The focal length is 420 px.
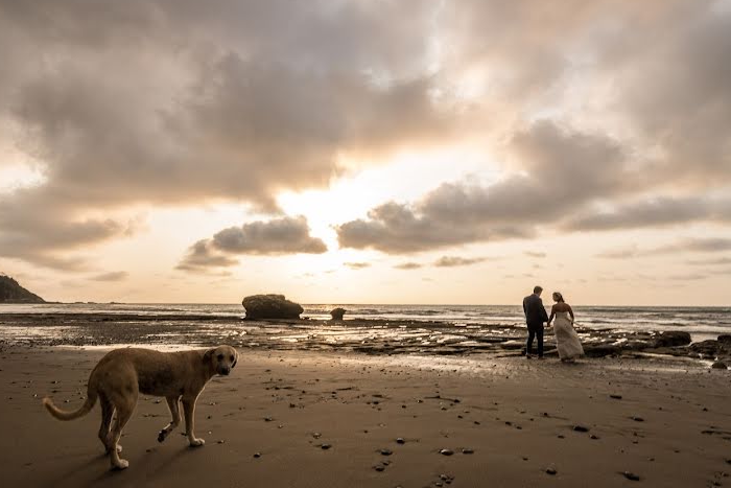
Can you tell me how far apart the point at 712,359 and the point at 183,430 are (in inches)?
748

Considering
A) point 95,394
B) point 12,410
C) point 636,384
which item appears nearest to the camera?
point 95,394

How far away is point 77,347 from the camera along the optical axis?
19738 mm

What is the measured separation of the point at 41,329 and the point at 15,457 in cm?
3269

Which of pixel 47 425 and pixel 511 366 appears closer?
pixel 47 425

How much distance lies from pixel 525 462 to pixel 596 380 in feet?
25.4

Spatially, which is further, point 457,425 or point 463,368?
point 463,368

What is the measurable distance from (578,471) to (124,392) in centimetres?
572

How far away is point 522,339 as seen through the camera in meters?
24.8

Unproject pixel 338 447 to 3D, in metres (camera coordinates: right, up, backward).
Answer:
(-0.36, -2.85, -5.87)

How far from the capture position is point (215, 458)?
5.60 metres

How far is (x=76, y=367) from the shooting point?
13.4 meters

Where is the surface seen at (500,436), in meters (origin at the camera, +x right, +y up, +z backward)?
(2.06, -2.94, -6.35)

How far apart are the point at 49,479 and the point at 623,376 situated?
44.3ft

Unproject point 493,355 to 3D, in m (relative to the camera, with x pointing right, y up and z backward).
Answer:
(5.46, -4.81, -17.84)

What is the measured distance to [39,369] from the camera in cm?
1280

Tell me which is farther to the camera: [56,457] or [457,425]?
[457,425]

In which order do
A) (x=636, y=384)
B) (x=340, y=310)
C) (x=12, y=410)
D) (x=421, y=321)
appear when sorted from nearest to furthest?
1. (x=12, y=410)
2. (x=636, y=384)
3. (x=421, y=321)
4. (x=340, y=310)

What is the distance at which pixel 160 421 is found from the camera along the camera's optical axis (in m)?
7.44

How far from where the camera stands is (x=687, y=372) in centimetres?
1299

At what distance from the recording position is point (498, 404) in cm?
844

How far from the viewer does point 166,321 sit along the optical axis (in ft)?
145

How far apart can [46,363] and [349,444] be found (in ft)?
43.5
